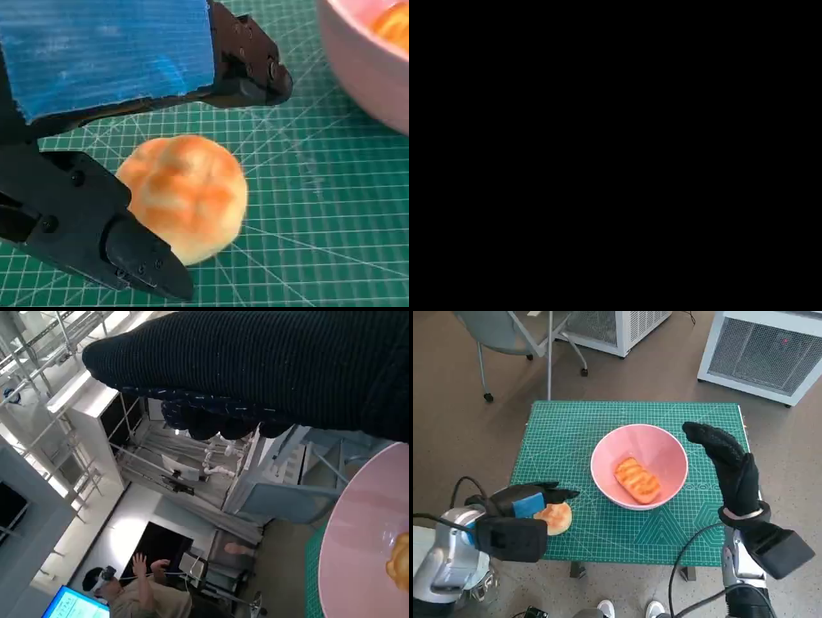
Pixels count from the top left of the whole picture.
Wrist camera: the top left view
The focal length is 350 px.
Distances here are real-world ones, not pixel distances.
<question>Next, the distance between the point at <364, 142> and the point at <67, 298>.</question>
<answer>Around 0.209 meters</answer>
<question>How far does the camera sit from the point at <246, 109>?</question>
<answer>Around 0.257 meters</answer>
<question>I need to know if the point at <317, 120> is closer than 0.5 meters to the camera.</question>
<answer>Yes</answer>
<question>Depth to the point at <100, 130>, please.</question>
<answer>Around 0.259 meters</answer>
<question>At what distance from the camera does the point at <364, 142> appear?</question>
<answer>Around 0.234 meters</answer>
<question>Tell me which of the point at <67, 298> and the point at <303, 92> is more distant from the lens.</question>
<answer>The point at <303, 92></answer>
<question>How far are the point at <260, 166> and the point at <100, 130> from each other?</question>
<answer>Around 0.119 meters</answer>
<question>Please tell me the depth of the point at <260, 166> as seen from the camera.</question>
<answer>Around 0.232 meters</answer>
